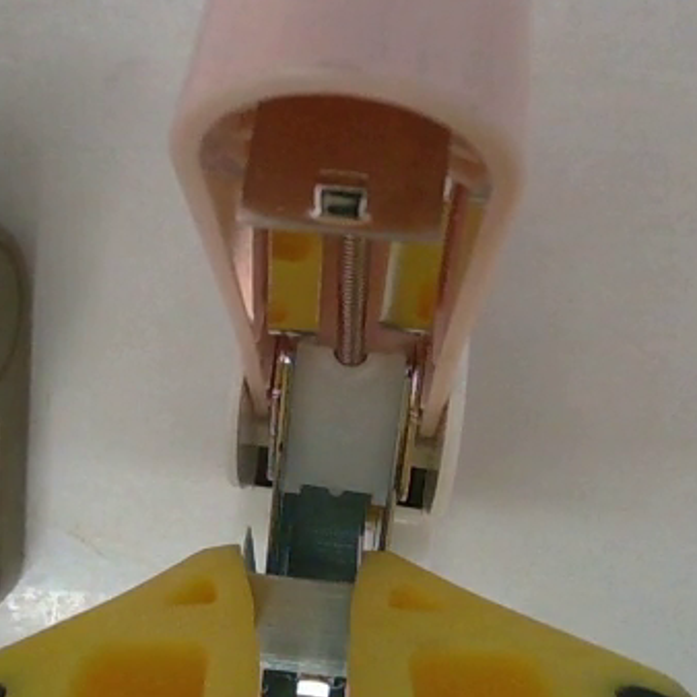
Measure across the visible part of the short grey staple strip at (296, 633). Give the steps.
Physical span ≈ 1.0 cm
Edges: (292, 671), (303, 581)
Span in the image = √((303 - 292)² + (671 - 581)²) = 91 px
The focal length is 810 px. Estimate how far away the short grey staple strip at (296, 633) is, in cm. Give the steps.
Distance from the camera = focal length · physical span / span in the image = 810 · 1.0 / 91 = 8.9 cm
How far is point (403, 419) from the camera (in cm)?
9.1
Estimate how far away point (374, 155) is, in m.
0.053
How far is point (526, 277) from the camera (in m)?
0.111
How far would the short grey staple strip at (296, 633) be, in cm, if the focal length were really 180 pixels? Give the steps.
Distance from the camera = focal length · physical span / span in the image = 180 · 1.0 / 91 = 2.0 cm
